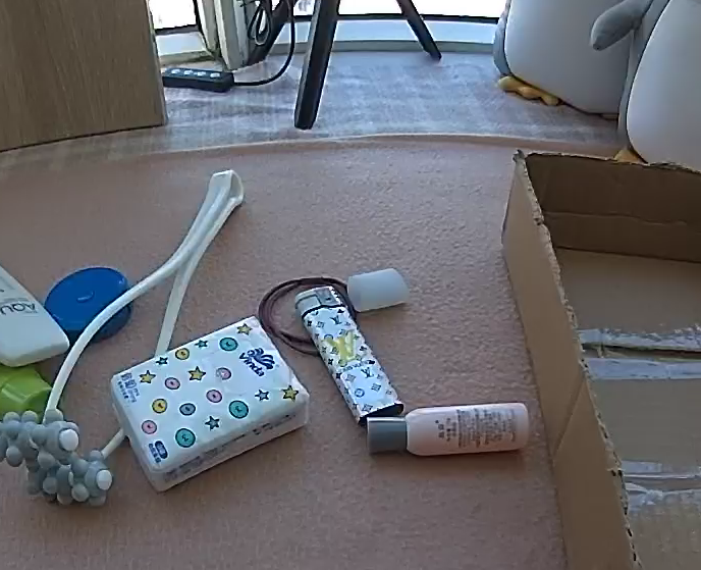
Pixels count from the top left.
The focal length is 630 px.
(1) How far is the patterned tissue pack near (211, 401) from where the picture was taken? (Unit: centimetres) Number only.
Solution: 25.2
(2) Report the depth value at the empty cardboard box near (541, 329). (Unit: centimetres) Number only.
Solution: 28.5
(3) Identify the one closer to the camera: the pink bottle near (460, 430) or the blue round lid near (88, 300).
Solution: pink bottle
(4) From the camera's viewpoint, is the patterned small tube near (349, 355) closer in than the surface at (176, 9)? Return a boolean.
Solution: true
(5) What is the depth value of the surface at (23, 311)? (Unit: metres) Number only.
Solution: 0.284
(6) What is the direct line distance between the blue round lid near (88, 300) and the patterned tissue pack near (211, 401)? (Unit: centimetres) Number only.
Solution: 11.3
